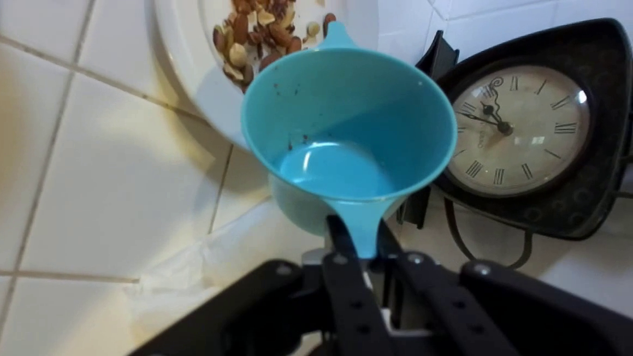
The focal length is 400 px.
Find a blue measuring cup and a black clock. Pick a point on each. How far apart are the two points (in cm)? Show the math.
Blue measuring cup: pixel (343, 125), depth: about 21.7 cm
Black clock: pixel (518, 131), depth: about 36.1 cm
Offset across the image: about 18.0 cm
Depth offset = 36.1 - 21.7 = 14.4 cm
Straight-line distance = sqrt(offset across the image^2 + depth offset^2) = sqrt(18.0^2 + 14.4^2) = 23.1 cm
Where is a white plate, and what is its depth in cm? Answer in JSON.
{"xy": [182, 60], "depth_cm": 24.0}
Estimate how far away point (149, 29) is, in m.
0.244
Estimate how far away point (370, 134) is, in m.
0.215
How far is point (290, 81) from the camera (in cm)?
19.3
